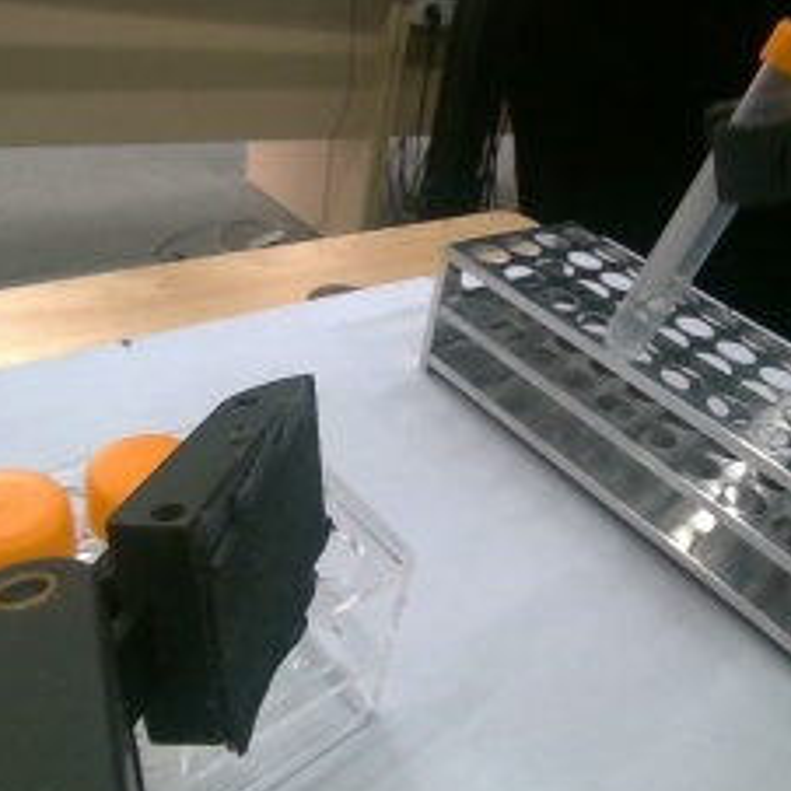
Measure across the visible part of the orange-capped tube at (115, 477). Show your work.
True size ≈ 1.8 cm
Endpoints: (87, 516), (148, 434)
Size in the image = √((148 − 87)² + (516 − 434)²) = 102 px
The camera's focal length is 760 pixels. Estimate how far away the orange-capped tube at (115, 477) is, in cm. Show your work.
Distance from the camera = focal length × true size ÷ size in the image = 760 × 1.8 ÷ 102 = 13.4 cm
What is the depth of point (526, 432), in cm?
36.4
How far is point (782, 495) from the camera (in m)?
0.303
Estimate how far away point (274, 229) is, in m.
2.062
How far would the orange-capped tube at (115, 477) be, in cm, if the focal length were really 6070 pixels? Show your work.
Distance from the camera = focal length × true size ÷ size in the image = 6070 × 1.8 ÷ 102 = 107.1 cm
